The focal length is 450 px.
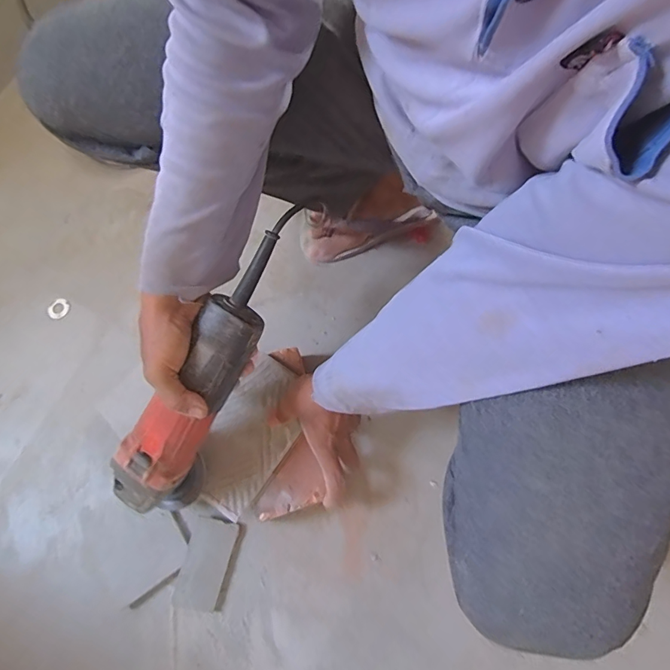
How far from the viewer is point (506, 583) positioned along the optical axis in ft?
0.850

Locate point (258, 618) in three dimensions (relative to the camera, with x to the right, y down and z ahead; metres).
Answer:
(-0.086, 0.315, 0.496)

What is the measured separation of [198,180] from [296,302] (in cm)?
31.3

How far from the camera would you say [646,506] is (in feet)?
0.824

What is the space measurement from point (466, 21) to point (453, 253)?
0.412 feet

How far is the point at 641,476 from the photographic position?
10.05 inches

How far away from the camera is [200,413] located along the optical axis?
1.270 feet

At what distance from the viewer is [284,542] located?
0.518m

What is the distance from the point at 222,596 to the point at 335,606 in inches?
5.04

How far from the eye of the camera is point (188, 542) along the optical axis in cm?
51.1

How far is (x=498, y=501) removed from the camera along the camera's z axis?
0.276 metres

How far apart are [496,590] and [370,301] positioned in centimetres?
41.2

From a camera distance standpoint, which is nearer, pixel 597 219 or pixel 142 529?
pixel 597 219

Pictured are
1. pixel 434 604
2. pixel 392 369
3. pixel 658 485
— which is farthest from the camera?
pixel 434 604

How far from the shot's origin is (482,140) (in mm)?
225

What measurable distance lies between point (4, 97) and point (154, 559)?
0.782m

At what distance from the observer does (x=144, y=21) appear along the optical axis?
360 millimetres

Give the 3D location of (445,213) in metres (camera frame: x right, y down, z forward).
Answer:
(0.101, -0.111, 0.406)

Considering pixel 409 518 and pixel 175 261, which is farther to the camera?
pixel 409 518

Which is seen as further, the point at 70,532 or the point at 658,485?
the point at 70,532

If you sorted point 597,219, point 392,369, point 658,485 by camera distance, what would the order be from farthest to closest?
point 392,369 → point 658,485 → point 597,219

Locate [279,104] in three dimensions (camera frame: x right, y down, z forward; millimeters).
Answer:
(-43, -181, 349)

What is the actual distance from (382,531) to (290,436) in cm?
15.5
